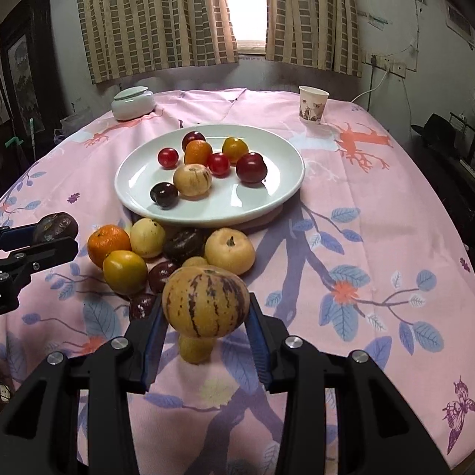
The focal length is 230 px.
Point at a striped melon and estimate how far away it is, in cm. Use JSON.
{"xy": [205, 301], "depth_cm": 9.3}
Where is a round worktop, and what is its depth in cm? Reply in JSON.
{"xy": [377, 207], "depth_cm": 23.9}
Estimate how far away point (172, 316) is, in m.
0.10
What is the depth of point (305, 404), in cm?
4.5
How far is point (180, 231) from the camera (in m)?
0.22
